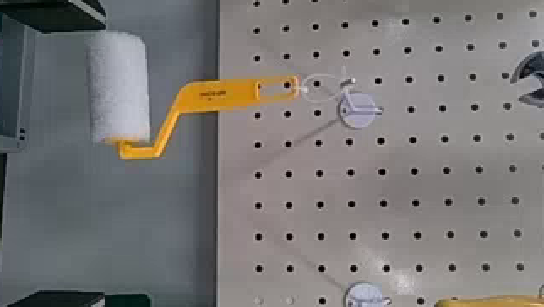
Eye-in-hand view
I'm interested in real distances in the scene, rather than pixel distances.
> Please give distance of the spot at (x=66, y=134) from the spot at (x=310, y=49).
roughly 0.29 m
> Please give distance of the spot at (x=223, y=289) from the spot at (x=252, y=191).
roughly 0.10 m
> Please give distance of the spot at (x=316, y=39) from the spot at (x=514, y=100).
roughly 0.19 m
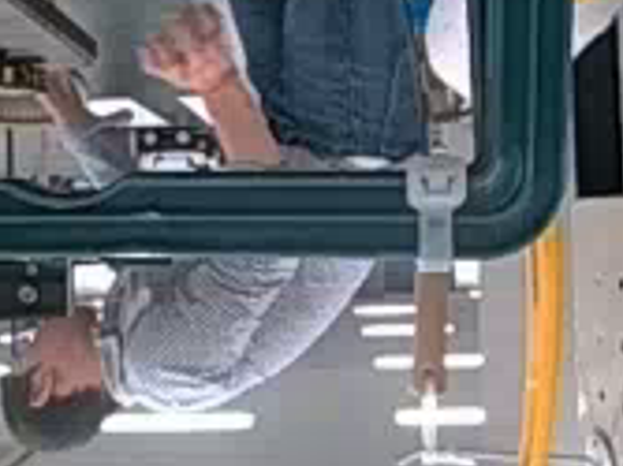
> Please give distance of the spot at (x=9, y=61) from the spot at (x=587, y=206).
roughly 1.04 m
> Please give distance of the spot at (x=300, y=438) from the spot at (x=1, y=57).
roughly 3.19 m
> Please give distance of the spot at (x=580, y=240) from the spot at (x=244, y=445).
roughly 3.86 m
